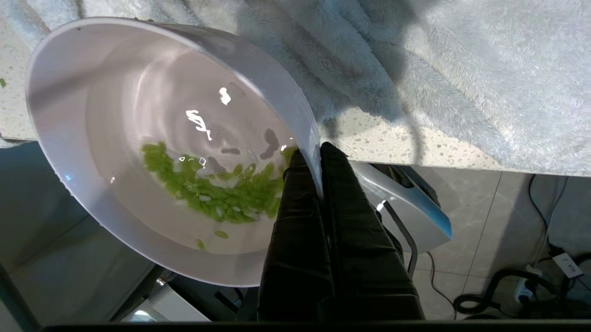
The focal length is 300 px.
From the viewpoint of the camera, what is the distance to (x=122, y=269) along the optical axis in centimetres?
89.7

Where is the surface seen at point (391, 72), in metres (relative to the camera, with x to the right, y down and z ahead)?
(0.067, -0.068, 0.204)

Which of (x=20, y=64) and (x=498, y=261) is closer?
(x=20, y=64)

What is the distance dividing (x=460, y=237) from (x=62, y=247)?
142.2 centimetres

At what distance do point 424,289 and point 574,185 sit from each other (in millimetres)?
766

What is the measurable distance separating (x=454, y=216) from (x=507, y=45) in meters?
1.23

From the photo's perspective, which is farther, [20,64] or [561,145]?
[20,64]

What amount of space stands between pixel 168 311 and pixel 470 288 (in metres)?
1.51

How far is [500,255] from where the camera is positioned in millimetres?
1315

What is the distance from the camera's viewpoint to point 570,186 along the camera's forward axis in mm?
1135

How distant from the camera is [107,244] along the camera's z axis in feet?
2.73

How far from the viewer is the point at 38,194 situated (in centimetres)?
63.5

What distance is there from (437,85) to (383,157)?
7.1cm

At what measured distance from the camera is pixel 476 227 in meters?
1.26

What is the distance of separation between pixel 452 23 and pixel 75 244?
2.908 ft

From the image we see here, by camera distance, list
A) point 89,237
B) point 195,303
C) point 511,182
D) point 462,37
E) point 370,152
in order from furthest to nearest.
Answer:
1. point 511,182
2. point 89,237
3. point 195,303
4. point 370,152
5. point 462,37

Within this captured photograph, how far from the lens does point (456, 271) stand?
1.38 m

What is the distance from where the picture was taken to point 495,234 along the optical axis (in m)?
1.27

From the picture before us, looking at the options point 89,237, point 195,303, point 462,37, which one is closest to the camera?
point 462,37

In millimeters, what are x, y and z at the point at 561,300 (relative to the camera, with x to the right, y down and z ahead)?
(1166, 572, 1276)

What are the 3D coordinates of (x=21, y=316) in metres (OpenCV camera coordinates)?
(-0.568, 0.306, 0.615)

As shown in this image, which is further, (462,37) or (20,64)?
(20,64)

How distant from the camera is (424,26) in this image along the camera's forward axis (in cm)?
18.9
